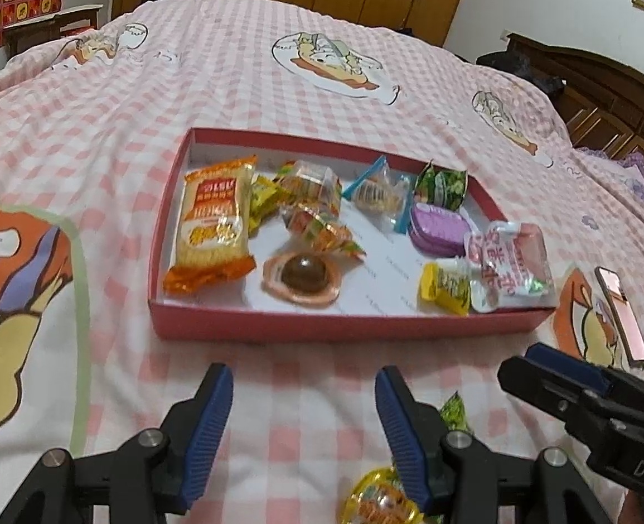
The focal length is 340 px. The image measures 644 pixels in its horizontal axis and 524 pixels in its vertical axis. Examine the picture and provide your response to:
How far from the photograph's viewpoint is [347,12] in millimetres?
2248

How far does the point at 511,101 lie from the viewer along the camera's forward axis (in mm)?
952

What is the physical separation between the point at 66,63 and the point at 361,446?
2.345 ft

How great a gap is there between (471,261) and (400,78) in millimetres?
660

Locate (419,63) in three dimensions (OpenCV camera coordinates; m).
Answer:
(0.271, -0.545, 0.795)

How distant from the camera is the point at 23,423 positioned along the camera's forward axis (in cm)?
9.7

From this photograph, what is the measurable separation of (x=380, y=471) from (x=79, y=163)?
0.306 meters

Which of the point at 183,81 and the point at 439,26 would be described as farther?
the point at 439,26

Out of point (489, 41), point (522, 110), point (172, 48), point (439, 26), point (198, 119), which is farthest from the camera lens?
point (439, 26)

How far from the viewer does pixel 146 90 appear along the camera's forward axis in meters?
0.326

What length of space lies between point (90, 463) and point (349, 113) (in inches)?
19.34

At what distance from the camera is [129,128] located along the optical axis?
255 millimetres

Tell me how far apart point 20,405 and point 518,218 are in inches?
18.54

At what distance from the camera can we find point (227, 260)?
0.560 ft

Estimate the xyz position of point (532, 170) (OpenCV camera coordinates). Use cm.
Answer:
(45.4, -20.3, 61.7)

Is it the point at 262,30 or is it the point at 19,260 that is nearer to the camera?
the point at 19,260

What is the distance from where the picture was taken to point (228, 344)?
16.7 cm

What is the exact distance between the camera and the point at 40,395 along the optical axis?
0.110 metres

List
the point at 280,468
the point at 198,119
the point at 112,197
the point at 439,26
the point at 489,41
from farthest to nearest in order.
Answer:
the point at 439,26
the point at 489,41
the point at 198,119
the point at 112,197
the point at 280,468

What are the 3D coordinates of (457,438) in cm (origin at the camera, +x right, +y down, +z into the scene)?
(3.5, 4.3, 7.2)

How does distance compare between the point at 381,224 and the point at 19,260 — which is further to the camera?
the point at 381,224

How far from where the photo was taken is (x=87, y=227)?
16.2 cm

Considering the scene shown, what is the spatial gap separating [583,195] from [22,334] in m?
1.043
